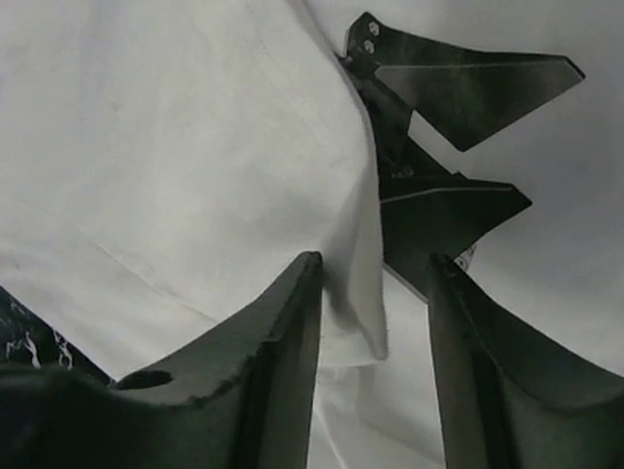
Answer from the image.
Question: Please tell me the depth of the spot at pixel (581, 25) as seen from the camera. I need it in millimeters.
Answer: 115 mm

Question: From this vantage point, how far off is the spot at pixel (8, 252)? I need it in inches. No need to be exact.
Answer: 13 in

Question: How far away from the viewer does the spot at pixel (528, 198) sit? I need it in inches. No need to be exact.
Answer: 5 in

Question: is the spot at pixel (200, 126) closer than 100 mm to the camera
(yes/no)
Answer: no

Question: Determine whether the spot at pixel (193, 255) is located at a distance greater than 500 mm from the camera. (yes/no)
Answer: no

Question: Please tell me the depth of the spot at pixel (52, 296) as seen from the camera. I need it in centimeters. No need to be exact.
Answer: 32 cm

